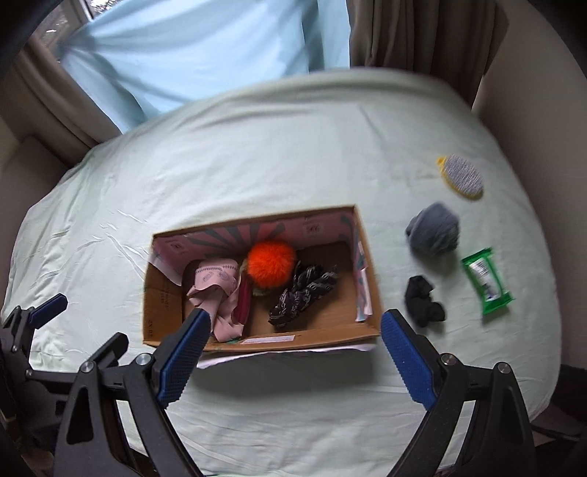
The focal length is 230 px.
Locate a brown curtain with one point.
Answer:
(421, 33)

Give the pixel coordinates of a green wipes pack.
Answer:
[486,280]

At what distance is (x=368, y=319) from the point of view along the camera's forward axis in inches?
10.11

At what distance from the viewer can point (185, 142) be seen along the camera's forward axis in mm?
534

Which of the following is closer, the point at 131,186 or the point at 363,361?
the point at 363,361

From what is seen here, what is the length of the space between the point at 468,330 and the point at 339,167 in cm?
37.9

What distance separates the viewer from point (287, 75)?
75.2 cm

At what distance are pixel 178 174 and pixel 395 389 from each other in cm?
62.3

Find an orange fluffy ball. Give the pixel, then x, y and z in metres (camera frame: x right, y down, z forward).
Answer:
[269,264], at (-0.031, 0.022, 0.300)

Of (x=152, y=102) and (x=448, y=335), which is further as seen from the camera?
(x=152, y=102)

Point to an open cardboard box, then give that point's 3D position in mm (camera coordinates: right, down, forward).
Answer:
[161,315], at (-201, 103, 293)

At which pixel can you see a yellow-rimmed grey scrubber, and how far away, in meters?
(462, 176), 0.348 meters

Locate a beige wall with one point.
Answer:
[542, 109]

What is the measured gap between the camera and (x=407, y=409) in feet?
0.779

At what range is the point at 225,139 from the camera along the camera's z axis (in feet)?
1.655

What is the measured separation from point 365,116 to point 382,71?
0.782 ft

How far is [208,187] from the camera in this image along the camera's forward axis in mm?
452

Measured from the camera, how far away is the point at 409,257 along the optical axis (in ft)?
1.082

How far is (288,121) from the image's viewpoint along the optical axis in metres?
0.494

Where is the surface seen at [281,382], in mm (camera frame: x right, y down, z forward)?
(-17, 196, 287)

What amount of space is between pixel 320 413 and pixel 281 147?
0.506m

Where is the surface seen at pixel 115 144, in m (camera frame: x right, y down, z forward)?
(-0.752, -0.441, 0.660)

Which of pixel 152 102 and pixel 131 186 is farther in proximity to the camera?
pixel 152 102
